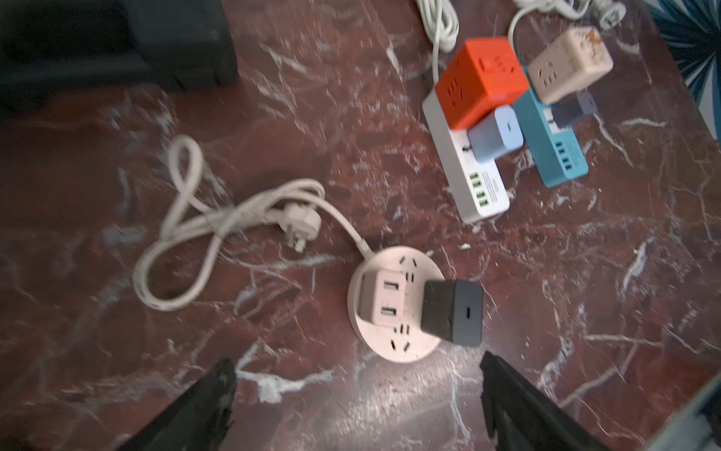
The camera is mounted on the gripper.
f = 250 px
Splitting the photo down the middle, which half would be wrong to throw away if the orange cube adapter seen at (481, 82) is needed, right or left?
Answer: Right
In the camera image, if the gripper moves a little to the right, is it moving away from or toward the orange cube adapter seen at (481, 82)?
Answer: Toward
